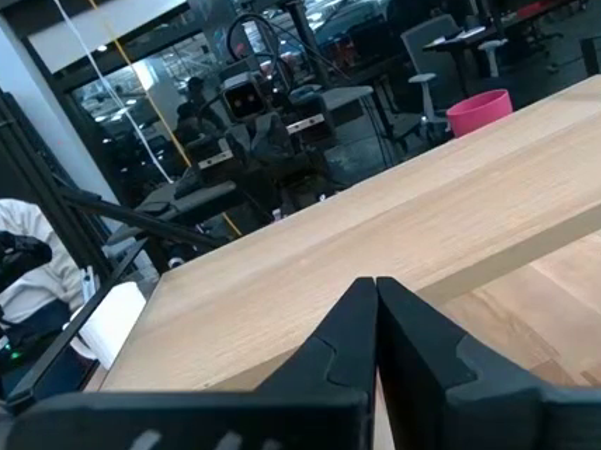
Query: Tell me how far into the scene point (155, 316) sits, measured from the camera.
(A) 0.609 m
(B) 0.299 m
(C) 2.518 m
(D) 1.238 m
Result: B
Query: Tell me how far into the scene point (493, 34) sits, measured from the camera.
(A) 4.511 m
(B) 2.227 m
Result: B
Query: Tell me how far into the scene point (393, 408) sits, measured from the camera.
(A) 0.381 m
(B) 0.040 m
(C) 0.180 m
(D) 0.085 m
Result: D
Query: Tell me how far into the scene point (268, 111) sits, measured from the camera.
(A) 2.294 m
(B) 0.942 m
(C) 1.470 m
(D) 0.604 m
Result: D
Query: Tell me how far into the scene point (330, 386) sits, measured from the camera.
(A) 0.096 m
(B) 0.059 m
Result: B
